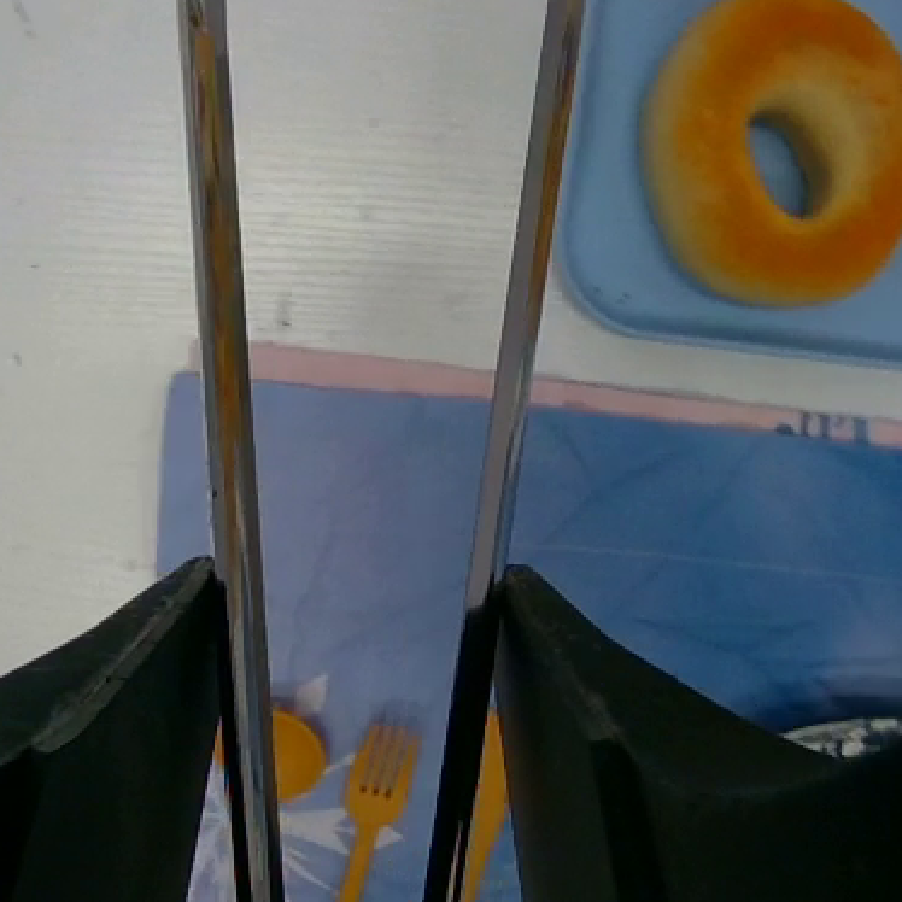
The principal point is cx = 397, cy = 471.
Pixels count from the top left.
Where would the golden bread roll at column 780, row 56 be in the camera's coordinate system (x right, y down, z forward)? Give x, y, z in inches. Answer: (4.4, -4.8, 10.8)
